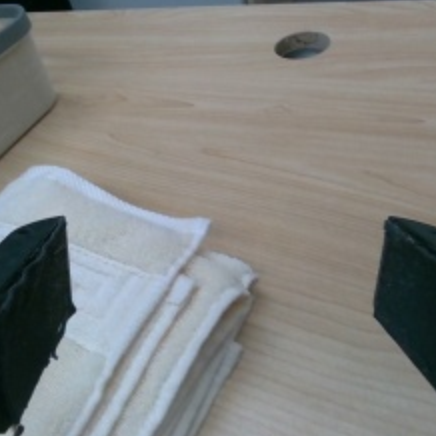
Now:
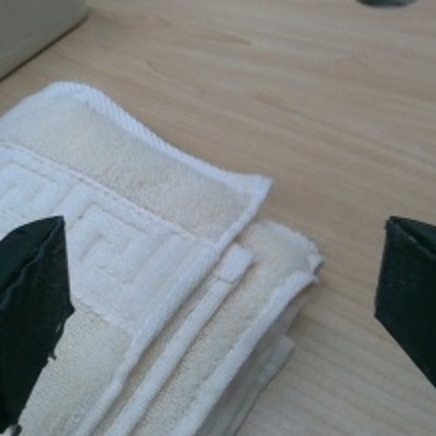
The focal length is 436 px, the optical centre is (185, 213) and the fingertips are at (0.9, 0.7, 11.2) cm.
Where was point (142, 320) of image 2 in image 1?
[113, 344]
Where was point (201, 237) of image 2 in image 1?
[153, 273]
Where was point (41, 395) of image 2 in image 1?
[40, 410]
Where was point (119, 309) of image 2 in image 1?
[95, 338]
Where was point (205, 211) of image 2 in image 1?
[155, 253]
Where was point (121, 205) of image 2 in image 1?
[90, 258]
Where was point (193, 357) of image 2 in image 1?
[154, 365]
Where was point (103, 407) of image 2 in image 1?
[88, 411]
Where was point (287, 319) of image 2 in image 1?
[229, 327]
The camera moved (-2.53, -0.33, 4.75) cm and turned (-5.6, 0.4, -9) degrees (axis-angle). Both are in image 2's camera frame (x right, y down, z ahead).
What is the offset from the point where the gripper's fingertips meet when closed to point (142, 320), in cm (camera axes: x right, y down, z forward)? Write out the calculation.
In image 1: (113, 344)
Lens distortion: small
With the camera's turn undone = (113, 344) rotated by (5.6, -0.4, 9) degrees = (96, 286)
Disparity in x = 96 - 142 = -46 px
Pixels from centre = 96 - 185 = -89 px
Depth = (focal length × move right - pixels from centre × move ahead) / disparity = (436 × (-2.53) - (-89) × 4.75) / (-46) = (-1103.08 - (-422.75)) / (-46) = -680.33 / (-46) = 14.8 cm
Right of the camera = (x - centre x) × depth / focal length = (142 - 185) × 14.8 / 436 = -1.5 cm
Down from the camera = (y - centre y) × depth / focal length = (320 - 213) × 14.8 / 436 = 3.6 cm
Offset = (right, down, depth) - fingertips = (-1.5, 3.6, 14.8) - (0.9, 0.7, 11.2) = (-2.4, 2.9, 3.6) cm
Between the fingers? no
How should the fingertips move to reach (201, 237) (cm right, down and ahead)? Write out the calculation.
In image 1: (153, 273)
Lens distortion: small
With the camera's turn undone = (153, 273) rotated by (5.6, -0.4, 9) degrees = (145, 224)
Disparity in x = 145 - 201 = -56 px
Pixels from centre = 145 - 185 = -40 px
Depth = (focal length × move right - pixels from centre × move ahead) / disparity = (436 × (-2.53) - (-40) × 4.75) / (-56) = (-1103.08 - (-190)) / (-56) = -913.08 / (-56) = 16.3 cm
Right of the camera = (x - centre x) × depth / focal length = (201 - 185) × 16.3 / 436 = 0.6 cm
Down from the camera = (y - centre y) × depth / focal length = (237 - 213) × 16.3 / 436 = 0.9 cm
Offset = (right, down, depth) - fingertips = (0.6, 0.9, 16.3) - (0.9, 0.7, 11.2) = (-0.3, 0.2, 5.1) cm
Between the fingers? no
